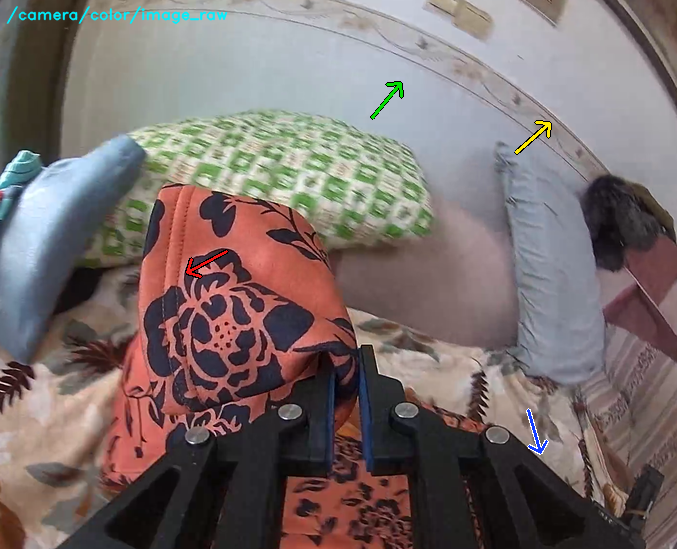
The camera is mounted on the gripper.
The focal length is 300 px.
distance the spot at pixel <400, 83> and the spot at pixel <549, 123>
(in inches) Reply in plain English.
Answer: I get 18.3 inches.
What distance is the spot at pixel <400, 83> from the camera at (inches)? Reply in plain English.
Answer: Somewhere near 23.7 inches.
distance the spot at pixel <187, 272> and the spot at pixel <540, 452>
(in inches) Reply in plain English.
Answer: ~24.8 inches
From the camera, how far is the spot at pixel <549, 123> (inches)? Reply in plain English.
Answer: It's about 24.4 inches away.
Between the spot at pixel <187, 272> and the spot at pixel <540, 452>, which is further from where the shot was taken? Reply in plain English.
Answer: My answer is the spot at pixel <540, 452>.
